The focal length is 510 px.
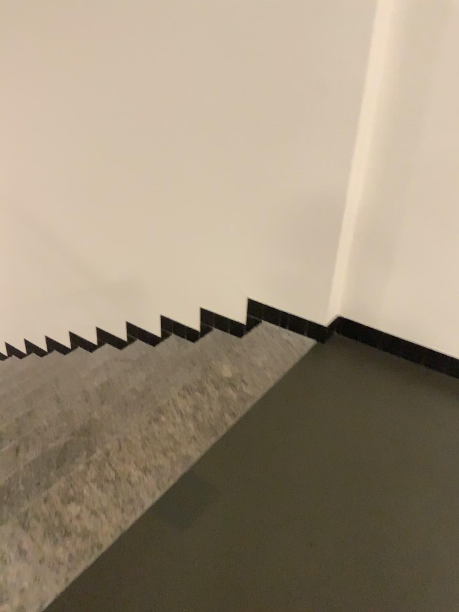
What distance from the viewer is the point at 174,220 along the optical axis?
268 cm

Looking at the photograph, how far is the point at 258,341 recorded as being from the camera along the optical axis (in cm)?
242

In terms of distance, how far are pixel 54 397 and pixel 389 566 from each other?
188 centimetres

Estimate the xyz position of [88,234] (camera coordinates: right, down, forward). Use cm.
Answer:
(-86, -40, 314)

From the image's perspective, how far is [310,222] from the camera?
221 cm

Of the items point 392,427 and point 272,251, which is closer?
point 392,427

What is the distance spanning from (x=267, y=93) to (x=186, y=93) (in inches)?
17.1

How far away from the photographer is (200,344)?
2.53m

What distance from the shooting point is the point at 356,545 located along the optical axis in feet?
4.89

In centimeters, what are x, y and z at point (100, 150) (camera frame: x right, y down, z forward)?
(-70, -82, 280)

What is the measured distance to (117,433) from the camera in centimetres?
192

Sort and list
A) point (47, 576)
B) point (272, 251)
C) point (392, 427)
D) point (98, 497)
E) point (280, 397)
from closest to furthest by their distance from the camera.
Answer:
1. point (47, 576)
2. point (98, 497)
3. point (392, 427)
4. point (280, 397)
5. point (272, 251)

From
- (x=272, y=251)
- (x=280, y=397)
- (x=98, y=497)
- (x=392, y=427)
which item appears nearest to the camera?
(x=98, y=497)

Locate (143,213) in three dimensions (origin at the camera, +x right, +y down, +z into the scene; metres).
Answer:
(-0.47, -0.47, 2.79)

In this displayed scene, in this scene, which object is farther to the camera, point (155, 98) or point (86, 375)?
point (86, 375)

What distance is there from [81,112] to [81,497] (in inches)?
80.1

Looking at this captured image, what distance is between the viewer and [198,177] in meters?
2.48

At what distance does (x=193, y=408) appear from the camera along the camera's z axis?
6.49 ft

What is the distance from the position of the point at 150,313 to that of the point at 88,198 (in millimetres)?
772

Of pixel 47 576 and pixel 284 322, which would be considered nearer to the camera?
pixel 47 576

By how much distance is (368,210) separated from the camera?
218 cm

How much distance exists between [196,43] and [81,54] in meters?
0.75

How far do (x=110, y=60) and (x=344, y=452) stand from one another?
2.10 meters
